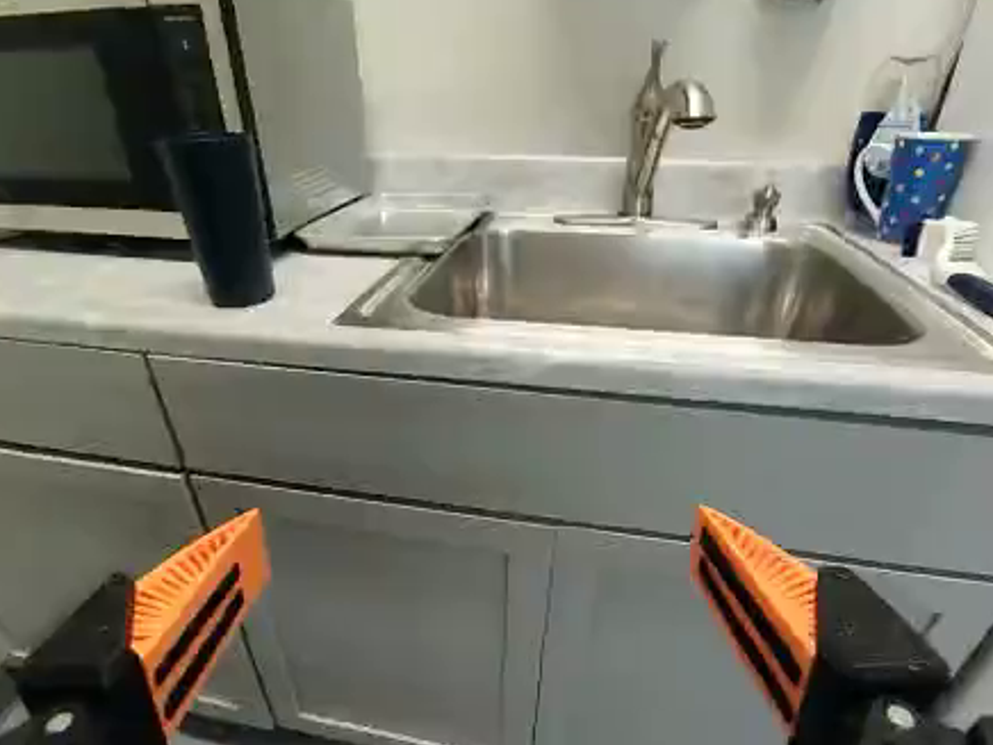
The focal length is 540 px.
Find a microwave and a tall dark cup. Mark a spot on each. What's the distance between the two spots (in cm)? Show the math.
Microwave: pixel (67, 99), depth ≈ 65.7 cm
Tall dark cup: pixel (219, 219), depth ≈ 54.6 cm
Gap in the image plane ≈ 30.8 cm
Depth gap = 65.7 - 54.6 = 11.1 cm
Total distance = √(gap in the image plane² + depth gap²) = √(30.8² + 11.1²) = 32.7 cm
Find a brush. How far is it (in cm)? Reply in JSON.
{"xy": [975, 288], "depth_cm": 56.4}
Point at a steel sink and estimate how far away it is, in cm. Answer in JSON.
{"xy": [673, 288], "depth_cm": 88.6}
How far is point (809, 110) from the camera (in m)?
0.875
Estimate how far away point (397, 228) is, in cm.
89.1
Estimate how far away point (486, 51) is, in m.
0.920
